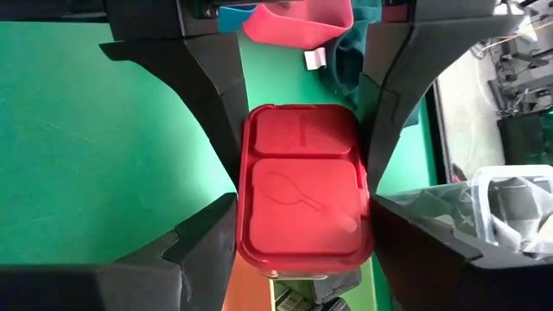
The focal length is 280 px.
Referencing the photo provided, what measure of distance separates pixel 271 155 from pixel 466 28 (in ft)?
0.234

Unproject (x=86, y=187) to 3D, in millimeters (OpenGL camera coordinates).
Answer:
(-173, -28, -248)

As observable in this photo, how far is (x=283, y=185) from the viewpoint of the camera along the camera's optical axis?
0.102m

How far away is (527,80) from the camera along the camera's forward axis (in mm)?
2440

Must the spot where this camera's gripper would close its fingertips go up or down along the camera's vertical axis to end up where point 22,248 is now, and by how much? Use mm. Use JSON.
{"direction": "down", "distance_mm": 55}

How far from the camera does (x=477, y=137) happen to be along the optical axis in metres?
2.147

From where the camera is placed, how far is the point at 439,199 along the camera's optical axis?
32.5 centimetres

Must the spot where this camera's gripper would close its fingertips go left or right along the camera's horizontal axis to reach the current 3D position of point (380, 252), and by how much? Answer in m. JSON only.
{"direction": "right", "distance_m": 0.024}

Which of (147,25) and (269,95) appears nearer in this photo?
(147,25)

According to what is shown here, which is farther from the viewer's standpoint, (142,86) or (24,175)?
(142,86)

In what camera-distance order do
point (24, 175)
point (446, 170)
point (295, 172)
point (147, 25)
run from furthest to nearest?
1. point (446, 170)
2. point (24, 175)
3. point (295, 172)
4. point (147, 25)

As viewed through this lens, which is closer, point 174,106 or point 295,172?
point 295,172

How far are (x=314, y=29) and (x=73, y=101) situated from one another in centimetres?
26.3

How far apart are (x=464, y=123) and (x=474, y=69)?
55.0 centimetres

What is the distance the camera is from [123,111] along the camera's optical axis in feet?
0.892

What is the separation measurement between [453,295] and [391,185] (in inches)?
15.33

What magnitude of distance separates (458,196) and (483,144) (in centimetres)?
233.1

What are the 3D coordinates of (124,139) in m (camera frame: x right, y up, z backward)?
(-0.150, 0.017, -0.269)

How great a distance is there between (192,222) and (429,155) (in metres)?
0.495

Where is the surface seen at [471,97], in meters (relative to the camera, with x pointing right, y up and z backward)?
(1.512, 0.471, -2.200)

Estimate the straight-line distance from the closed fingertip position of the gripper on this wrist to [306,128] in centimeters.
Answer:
3.0

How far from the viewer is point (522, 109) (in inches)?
93.59

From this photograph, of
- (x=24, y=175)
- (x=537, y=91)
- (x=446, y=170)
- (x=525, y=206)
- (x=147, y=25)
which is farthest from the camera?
(x=537, y=91)

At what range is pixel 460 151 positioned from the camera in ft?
6.621

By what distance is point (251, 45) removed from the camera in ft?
1.149

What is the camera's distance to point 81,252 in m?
0.239

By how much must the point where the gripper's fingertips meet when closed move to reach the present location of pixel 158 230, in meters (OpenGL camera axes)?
(-0.129, -0.053, -0.161)
